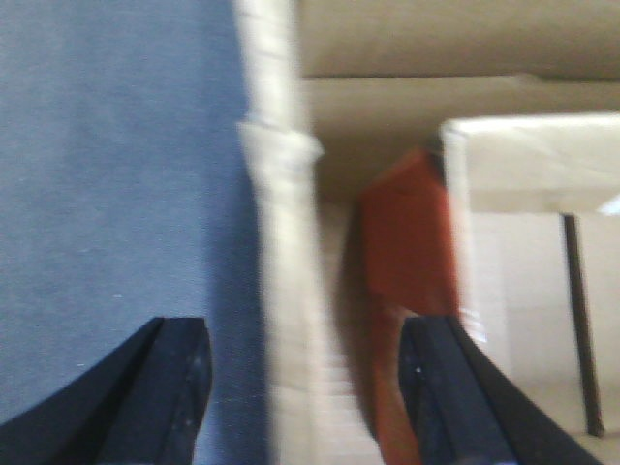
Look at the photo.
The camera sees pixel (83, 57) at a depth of 31.2 cm.
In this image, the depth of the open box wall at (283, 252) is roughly 11.6 cm.
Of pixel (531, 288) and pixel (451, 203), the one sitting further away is pixel (531, 288).
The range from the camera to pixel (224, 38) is 31.6 cm.
